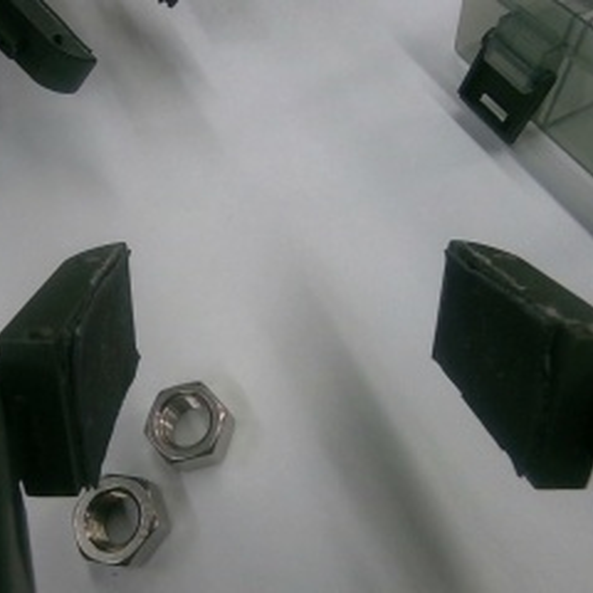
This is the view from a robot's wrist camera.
the nut at (186, 399) grasp width - 2.0 centimetres
camera range to the nut at (186, 399) - 14.6 centimetres
